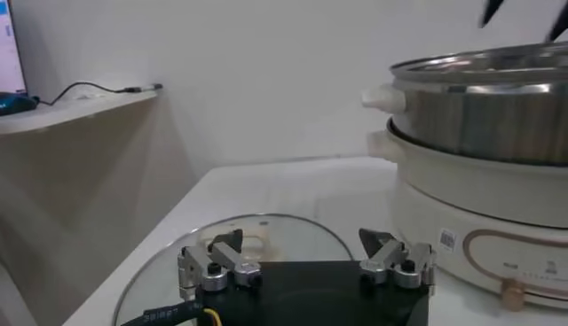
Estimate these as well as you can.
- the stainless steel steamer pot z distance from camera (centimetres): 22.6
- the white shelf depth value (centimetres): 44.7
